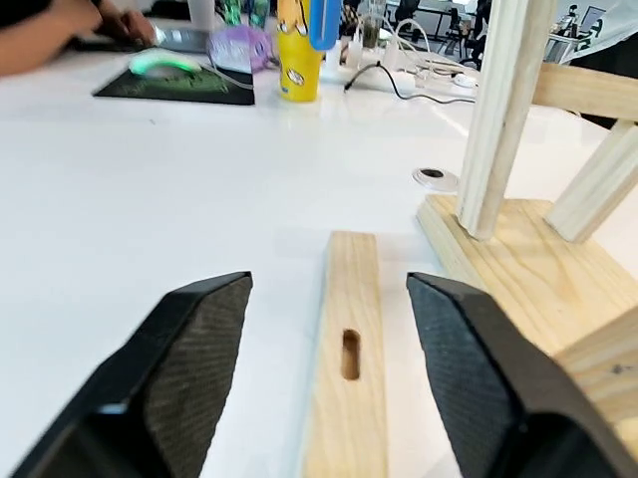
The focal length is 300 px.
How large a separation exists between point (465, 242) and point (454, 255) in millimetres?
11

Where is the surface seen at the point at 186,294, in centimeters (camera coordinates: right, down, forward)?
(-3.4, 0.8, 7.3)

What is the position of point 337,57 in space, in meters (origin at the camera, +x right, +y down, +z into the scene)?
(0.021, -0.360, 0.536)

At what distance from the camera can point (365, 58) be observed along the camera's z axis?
0.629 meters

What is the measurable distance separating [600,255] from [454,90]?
1.582 ft

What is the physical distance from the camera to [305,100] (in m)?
0.423

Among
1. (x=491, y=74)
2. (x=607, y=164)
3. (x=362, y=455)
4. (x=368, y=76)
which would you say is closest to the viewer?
(x=362, y=455)

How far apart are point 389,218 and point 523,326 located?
0.404 feet

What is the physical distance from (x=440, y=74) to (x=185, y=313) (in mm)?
747

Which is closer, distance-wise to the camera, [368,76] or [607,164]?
[607,164]

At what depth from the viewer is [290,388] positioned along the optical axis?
5.46 inches

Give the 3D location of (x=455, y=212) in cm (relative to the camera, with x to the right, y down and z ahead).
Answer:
(9.5, -3.5, 22.2)

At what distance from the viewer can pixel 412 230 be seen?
240mm

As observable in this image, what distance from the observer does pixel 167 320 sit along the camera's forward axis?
0.207 ft

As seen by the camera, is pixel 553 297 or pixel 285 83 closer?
pixel 553 297

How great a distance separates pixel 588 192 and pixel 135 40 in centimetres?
70.8

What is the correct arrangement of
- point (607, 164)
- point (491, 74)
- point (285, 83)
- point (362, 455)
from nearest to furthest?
point (362, 455) → point (491, 74) → point (607, 164) → point (285, 83)

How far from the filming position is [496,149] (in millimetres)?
166

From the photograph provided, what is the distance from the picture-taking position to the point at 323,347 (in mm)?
136

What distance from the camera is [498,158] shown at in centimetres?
16.8

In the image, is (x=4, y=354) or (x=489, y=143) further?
(x=489, y=143)

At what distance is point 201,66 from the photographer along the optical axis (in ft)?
1.536
